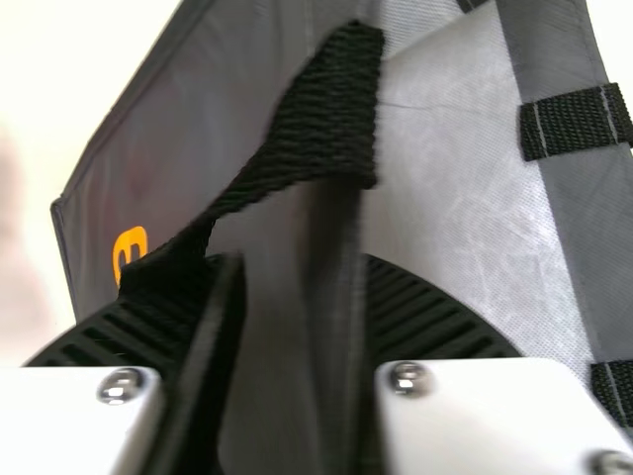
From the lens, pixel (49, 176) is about 0.392m away.
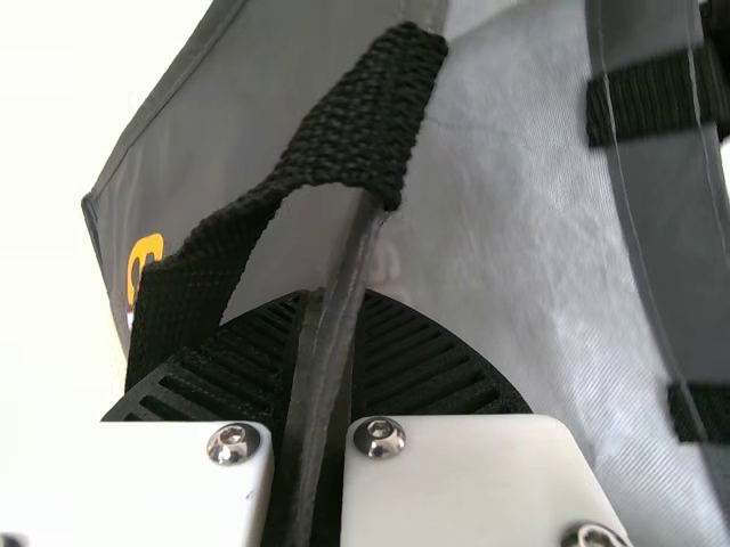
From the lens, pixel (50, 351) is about 0.369m away.
